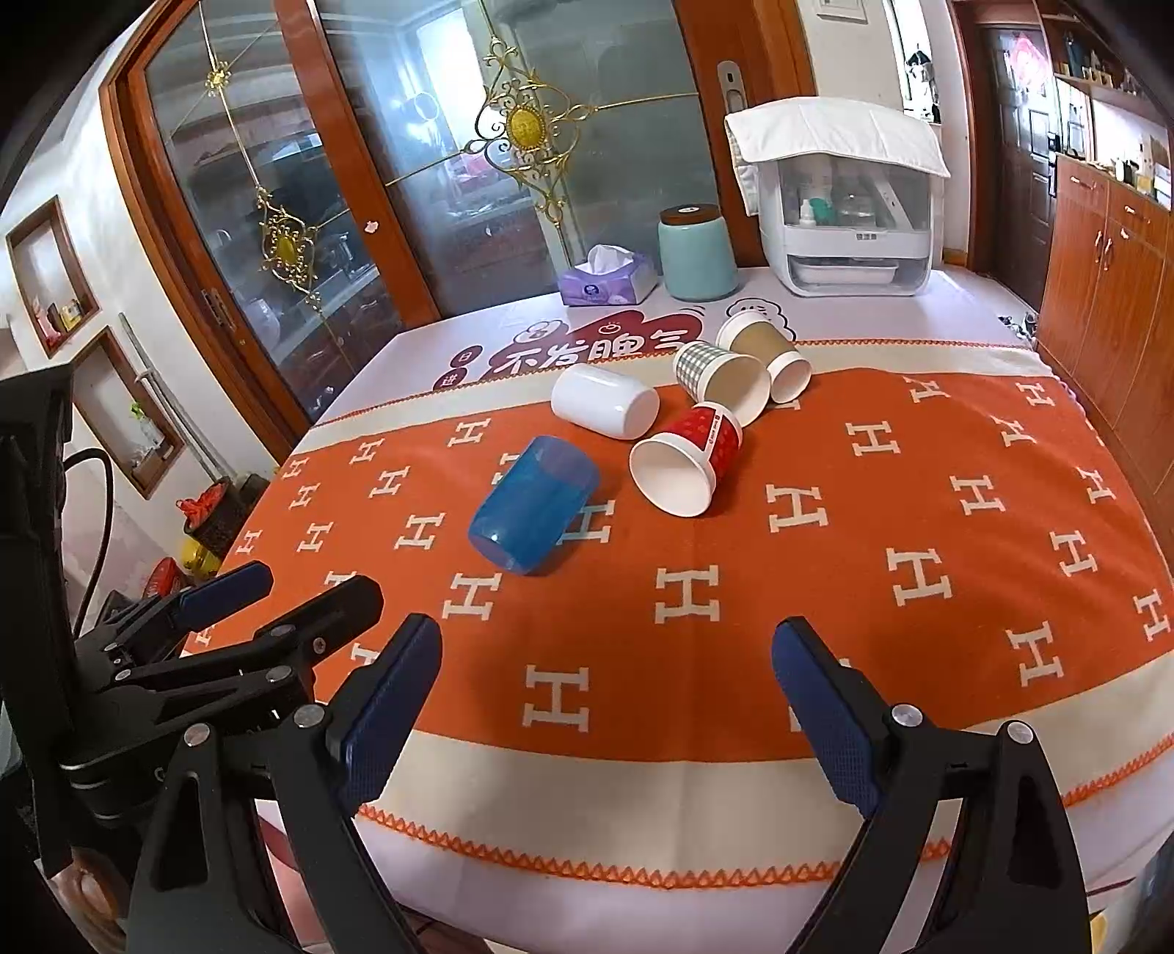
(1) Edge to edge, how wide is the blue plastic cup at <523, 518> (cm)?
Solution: It measures about 6.5cm.
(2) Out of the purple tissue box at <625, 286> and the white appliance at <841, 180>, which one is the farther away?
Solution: the purple tissue box
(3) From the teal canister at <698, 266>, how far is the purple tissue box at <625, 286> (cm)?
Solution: I'd say 12.2cm.
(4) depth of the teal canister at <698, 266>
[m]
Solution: The depth is 0.582m.
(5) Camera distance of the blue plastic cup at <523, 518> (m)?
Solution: About 0.339m.
